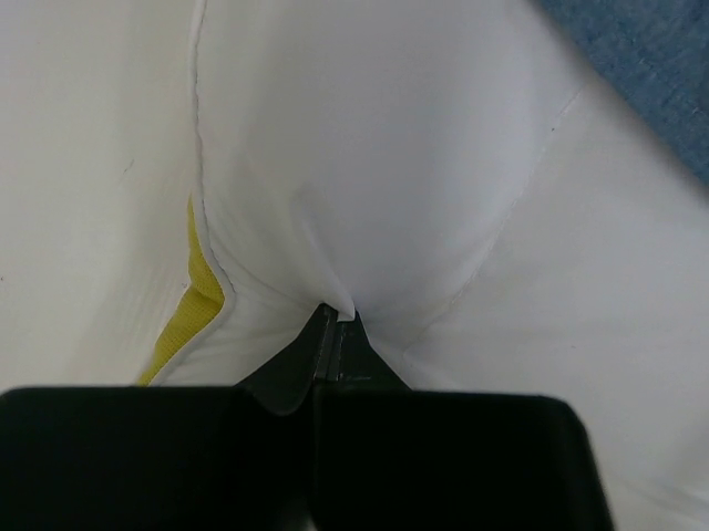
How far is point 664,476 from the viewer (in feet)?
0.75

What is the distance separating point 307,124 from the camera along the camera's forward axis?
0.18 metres

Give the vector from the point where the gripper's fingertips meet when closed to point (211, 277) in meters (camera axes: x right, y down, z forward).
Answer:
(-0.056, -0.013, 0.038)

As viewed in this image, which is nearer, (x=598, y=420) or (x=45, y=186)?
(x=45, y=186)

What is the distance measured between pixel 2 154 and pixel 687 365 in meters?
0.34

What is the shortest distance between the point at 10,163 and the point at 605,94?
0.859 feet

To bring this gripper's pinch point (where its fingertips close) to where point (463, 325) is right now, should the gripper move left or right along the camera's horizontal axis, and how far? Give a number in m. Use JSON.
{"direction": "right", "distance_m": 0.058}

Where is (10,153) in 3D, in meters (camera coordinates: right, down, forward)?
(-0.146, -0.050, 0.183)

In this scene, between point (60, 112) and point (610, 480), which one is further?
point (610, 480)

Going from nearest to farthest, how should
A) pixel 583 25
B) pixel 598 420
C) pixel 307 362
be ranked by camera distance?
pixel 307 362, pixel 583 25, pixel 598 420

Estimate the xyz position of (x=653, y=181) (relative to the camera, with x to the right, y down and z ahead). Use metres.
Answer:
(0.142, -0.042, 0.204)

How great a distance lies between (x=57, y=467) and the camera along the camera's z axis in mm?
31

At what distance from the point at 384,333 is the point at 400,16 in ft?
0.44

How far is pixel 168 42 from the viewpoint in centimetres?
18.0

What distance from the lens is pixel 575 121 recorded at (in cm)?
19.4

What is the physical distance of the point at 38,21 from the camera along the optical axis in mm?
175

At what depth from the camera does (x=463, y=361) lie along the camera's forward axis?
21.1cm

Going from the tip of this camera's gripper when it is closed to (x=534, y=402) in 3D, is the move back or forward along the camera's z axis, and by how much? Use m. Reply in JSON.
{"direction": "back", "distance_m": 0.115}

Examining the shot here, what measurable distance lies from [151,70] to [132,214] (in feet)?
0.20

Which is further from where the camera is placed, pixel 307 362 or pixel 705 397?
pixel 705 397

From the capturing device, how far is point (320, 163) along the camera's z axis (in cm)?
18.5

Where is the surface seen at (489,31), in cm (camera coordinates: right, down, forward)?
(5.4, -9.6, 17.4)

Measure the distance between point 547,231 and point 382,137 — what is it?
89 millimetres

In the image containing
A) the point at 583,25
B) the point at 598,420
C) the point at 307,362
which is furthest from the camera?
the point at 598,420

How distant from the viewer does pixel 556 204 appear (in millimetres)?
200

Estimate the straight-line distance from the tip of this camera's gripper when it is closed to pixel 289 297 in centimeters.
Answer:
4.4

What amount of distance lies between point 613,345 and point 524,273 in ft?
0.20
